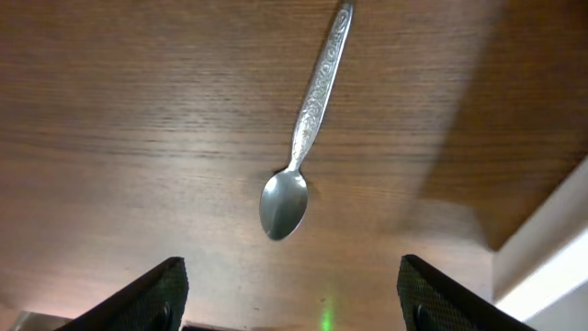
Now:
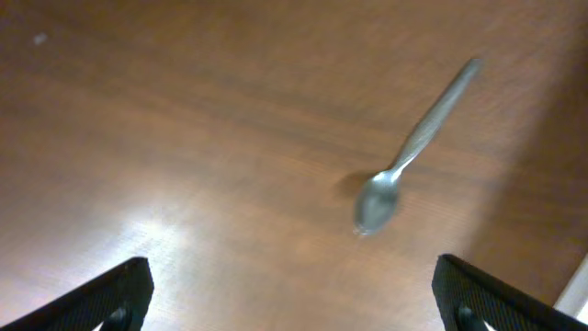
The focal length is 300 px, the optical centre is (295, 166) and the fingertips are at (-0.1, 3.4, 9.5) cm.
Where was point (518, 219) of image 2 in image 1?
[451, 184]
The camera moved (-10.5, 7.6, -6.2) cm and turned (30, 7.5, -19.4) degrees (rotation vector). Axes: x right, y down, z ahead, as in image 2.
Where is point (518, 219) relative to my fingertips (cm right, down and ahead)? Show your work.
Match in image 1: (451, 184)
Lens distortion: small
Without the rotation = (451, 184) rotated by (-30, -7.5, 19.4) degrees = (388, 413)
Disparity in y = 413 − 219 = 194 px
Pixels from centre = 413 − 166 = 247 px
Depth = (focal length × move down − pixels from centre × move ahead) / disparity = (300 × 7.6 − 247 × (-6.2)) / 194 = (2280 − (-1531.4)) / 194 = 3811.4 / 194 = 19.6 cm
Right of the camera ≈ 14.8 cm
Down from the camera ≈ 3.5 cm
From the fingertips = (right, down, depth) − fingertips = (14.8, 3.5, 19.6) − (-0.1, 3.4, 9.5) = (14.9, 0.1, 10.1) cm
Between the fingers? no
